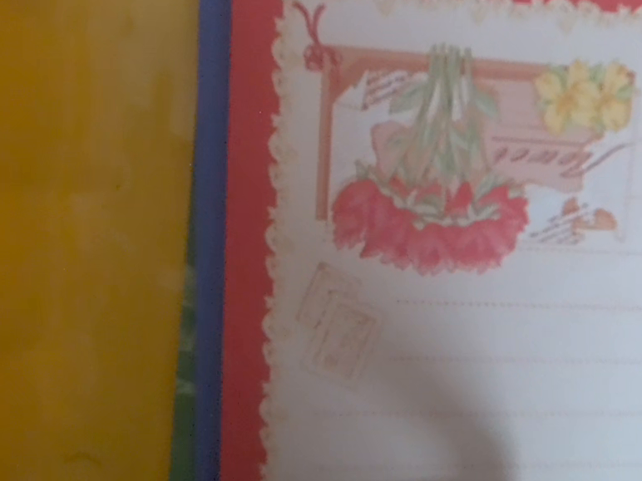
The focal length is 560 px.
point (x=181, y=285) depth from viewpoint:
93 mm
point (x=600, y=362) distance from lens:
94 mm
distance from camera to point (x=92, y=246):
92 mm
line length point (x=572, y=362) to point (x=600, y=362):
5 mm
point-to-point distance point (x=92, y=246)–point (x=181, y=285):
15 mm
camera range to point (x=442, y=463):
97 mm
